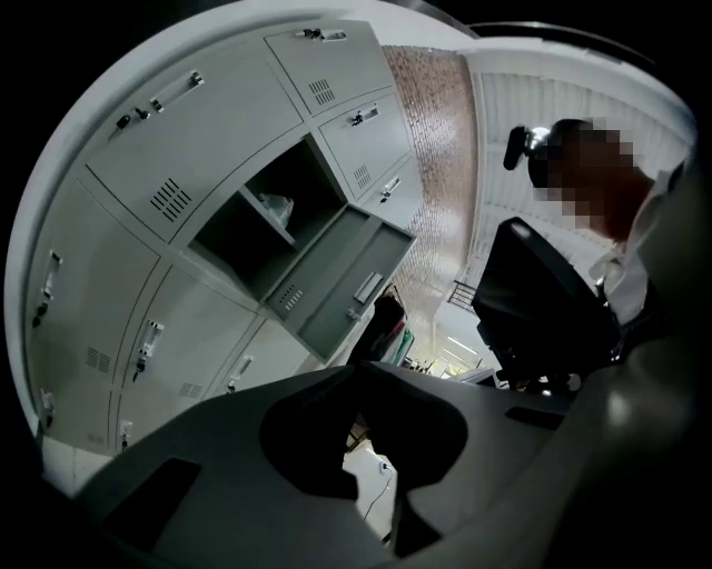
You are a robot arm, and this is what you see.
farther from camera: point [205, 260] than point [467, 197]? Yes or no? Answer: No.
I want to know how far point [453, 290] is from the camera. Measure in meters. Answer in a sentence. Answer: I'd say 4.90 m.
By what amount is point [373, 185] deeper than point [273, 278], in meters? Tell me briefly. Answer: Around 0.08 m, I think.
Looking at this photo, what's the depth of point [362, 196], in meters? Answer in a sentence. Answer: That's 0.56 m.
